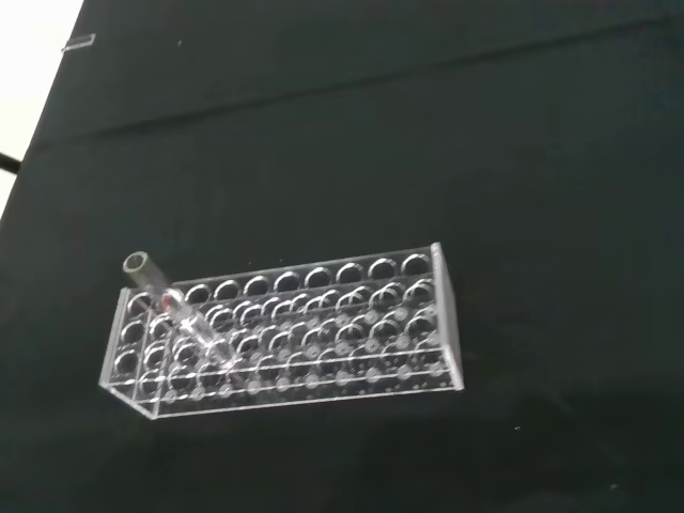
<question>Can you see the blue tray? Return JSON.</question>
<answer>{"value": false}</answer>
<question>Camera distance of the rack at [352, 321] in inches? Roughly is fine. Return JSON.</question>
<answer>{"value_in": 19}</answer>
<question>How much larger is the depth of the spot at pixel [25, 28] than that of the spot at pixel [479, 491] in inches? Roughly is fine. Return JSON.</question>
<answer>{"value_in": 17}</answer>
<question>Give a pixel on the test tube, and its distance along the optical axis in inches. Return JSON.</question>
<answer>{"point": [160, 293], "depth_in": 17}</answer>
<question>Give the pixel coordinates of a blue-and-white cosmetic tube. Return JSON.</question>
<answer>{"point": null}</answer>
